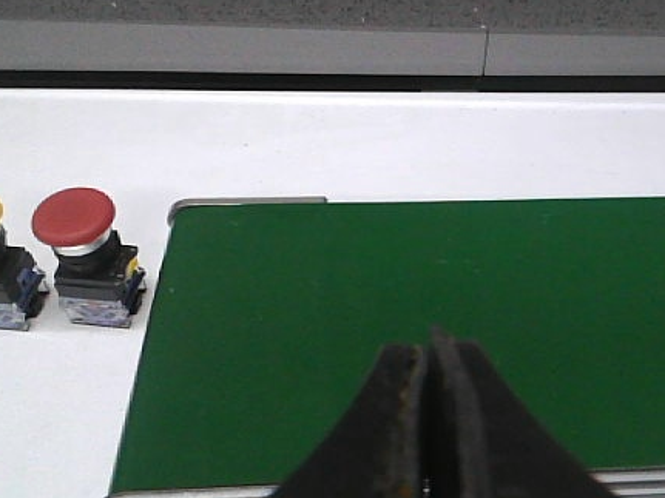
Query: Would a person facing the camera need to reach to their right to get the red button at x=71, y=218?
Result: yes
Query: If every pixel's y were replaced by height minus y, which side would the red button at x=71, y=218 land on, right or left?
Result: left
